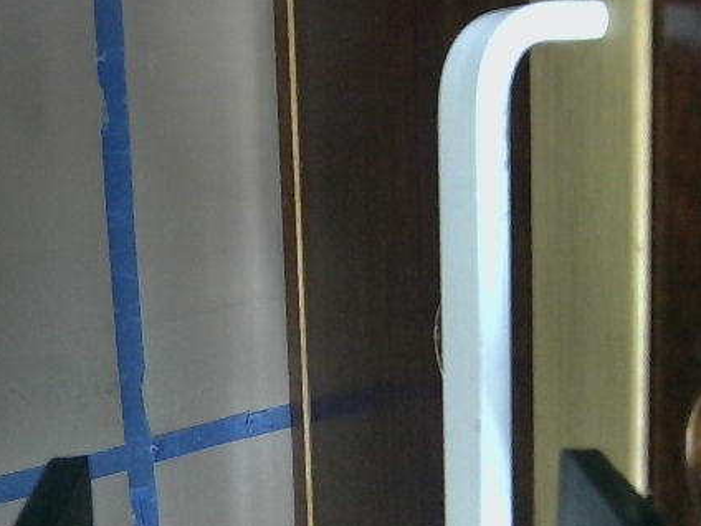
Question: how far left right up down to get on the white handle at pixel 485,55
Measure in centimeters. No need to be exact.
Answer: 3cm right, 8cm up

